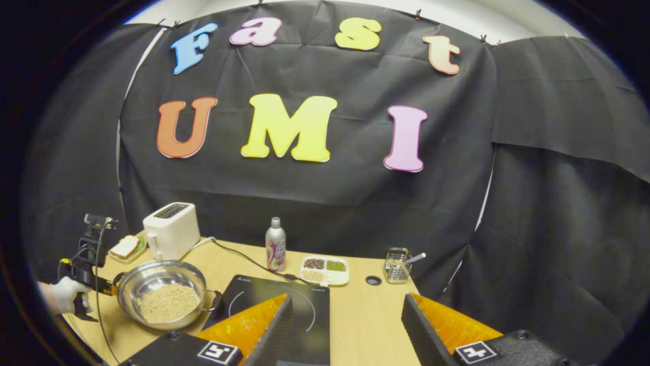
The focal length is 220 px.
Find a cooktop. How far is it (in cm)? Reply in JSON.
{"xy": [311, 298], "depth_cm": 51.2}
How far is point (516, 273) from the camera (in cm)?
60.5
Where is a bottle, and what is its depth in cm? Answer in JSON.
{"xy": [275, 244], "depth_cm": 63.6}
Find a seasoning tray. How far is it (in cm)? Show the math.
Pixel: (324, 270)
Opposite edges: (300, 268), (349, 273)
Apparent size = √((349 - 300)² + (273 - 268)²) = 49 px
Real size ≈ 16.4 cm
Depth = focal length × real size / apparent size = 220 × 16.4 / 49 = 73.6 cm
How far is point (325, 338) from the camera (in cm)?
39.3
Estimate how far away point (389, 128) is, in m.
0.793
